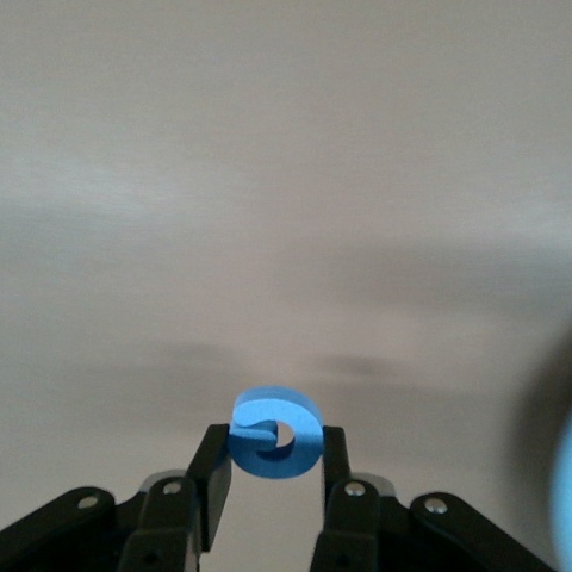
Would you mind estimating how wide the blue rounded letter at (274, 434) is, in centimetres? 3.0 centimetres
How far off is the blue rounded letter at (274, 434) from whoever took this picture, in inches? 5.8 inches
